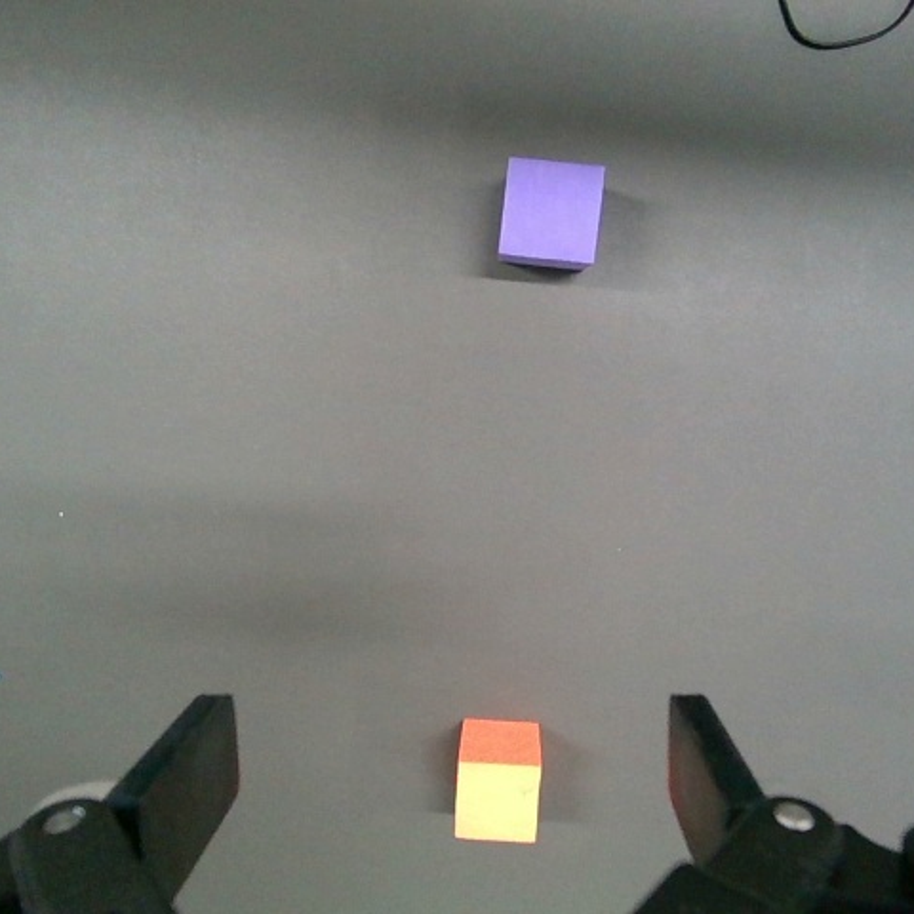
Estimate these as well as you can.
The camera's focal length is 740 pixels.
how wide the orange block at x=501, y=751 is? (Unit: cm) 5.9 cm
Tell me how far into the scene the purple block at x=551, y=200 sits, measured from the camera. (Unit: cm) 46.2 cm
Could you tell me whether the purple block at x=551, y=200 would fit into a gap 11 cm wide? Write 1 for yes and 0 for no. 1
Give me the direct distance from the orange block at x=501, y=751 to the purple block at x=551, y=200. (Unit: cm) 38.7 cm
